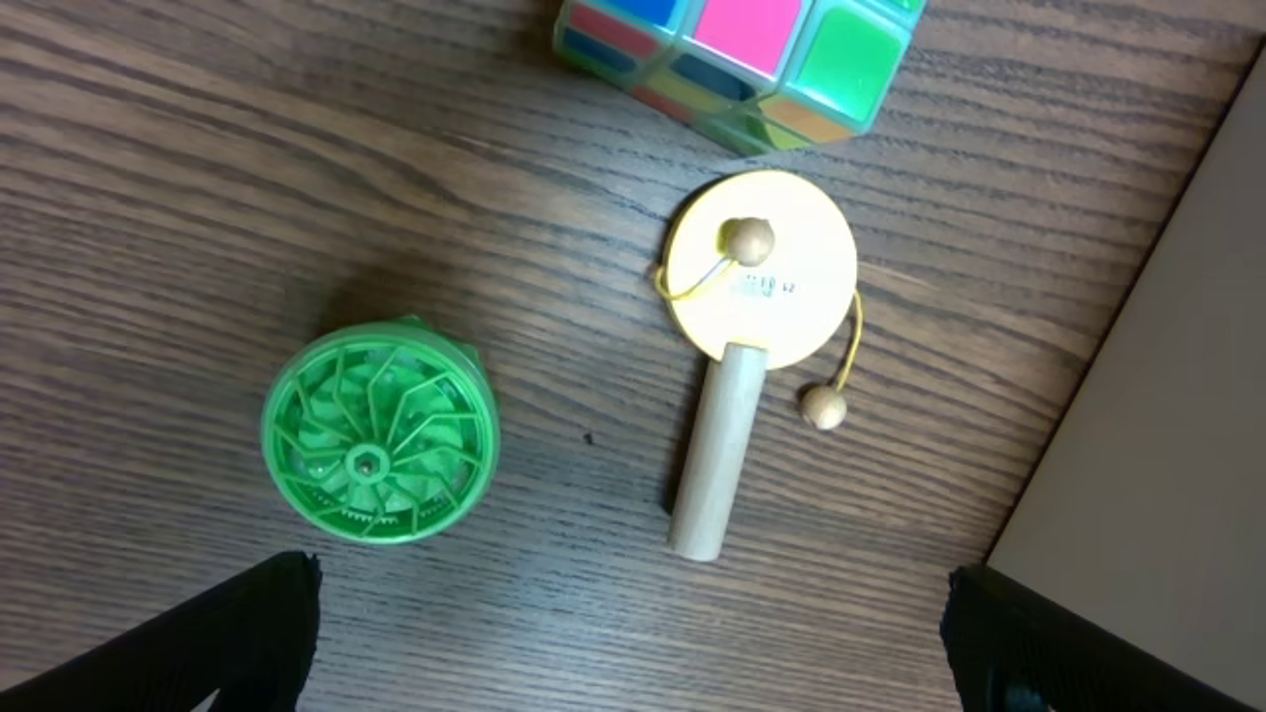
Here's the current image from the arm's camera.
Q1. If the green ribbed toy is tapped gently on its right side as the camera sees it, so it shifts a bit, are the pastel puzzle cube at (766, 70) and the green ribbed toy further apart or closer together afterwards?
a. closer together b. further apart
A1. b

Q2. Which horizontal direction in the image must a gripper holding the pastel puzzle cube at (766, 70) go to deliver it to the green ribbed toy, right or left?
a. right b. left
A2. b

